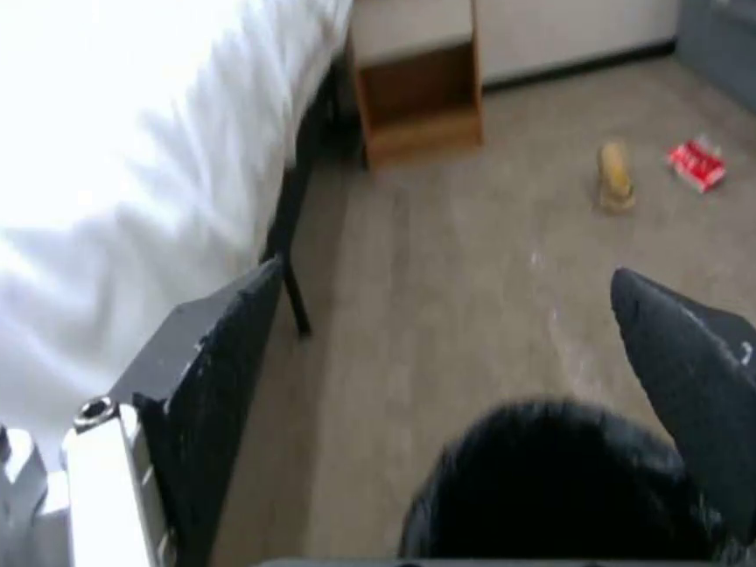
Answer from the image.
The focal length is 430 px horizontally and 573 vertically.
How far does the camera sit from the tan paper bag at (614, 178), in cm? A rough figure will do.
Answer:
Around 108 centimeters.
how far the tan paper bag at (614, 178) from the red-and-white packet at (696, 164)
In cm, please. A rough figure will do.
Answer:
About 25 centimeters apart.
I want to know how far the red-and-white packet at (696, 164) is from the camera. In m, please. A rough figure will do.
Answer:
About 1.13 meters from the camera.
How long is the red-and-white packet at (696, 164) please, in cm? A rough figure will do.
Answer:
15 centimeters.
